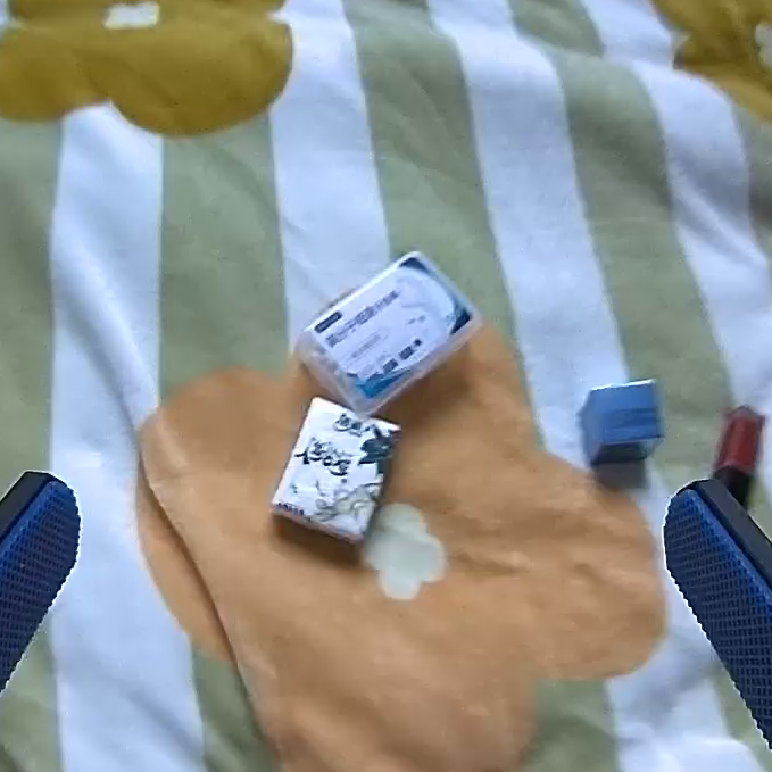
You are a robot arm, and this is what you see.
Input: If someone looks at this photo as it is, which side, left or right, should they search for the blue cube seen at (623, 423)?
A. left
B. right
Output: B.
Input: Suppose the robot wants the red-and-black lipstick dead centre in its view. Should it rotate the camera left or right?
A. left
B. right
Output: B.
